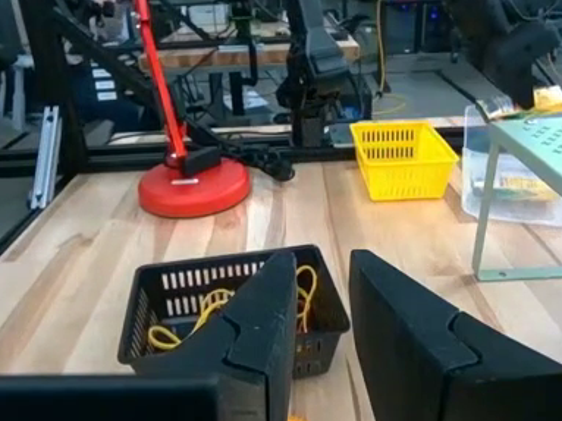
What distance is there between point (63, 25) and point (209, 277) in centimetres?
45.2

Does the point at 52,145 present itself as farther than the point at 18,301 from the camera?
Yes

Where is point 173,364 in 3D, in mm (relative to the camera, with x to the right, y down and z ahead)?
(-13, 19, 61)

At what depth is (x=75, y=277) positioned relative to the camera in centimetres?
48.8

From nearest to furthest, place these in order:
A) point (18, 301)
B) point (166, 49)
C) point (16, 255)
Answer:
point (18, 301), point (16, 255), point (166, 49)

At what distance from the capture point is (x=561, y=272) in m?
0.454

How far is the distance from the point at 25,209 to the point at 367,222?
0.450 m

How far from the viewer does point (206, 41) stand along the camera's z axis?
5.315 ft

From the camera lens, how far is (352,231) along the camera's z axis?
541 mm

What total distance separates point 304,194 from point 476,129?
235 mm

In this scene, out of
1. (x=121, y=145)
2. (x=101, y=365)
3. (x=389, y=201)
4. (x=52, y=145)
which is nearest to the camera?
(x=101, y=365)

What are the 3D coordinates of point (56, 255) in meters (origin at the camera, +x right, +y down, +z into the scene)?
(-0.245, 0.049, 0.523)

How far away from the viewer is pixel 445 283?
0.449 meters

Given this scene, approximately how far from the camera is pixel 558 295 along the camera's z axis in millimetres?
425

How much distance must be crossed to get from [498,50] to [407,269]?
0.236 meters

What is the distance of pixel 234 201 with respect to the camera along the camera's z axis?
0.605m

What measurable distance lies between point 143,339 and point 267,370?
0.323 meters

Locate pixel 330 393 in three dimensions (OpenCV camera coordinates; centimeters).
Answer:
(3.6, 13.1, 34.5)

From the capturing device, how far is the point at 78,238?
557 mm

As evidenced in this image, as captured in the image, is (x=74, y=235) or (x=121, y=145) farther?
(x=121, y=145)

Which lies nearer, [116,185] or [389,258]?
[389,258]

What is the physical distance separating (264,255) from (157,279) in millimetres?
91

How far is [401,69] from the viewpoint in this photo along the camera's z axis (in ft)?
13.566
